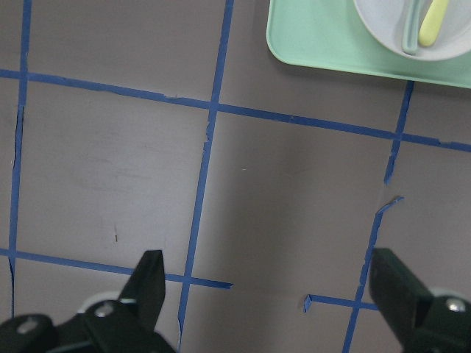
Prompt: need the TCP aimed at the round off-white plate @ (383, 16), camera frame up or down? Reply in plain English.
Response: The gripper should go up.

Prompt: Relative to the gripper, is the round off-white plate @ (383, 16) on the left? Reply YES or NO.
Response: NO

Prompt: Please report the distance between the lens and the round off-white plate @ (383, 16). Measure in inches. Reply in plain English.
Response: That's 16.3in.

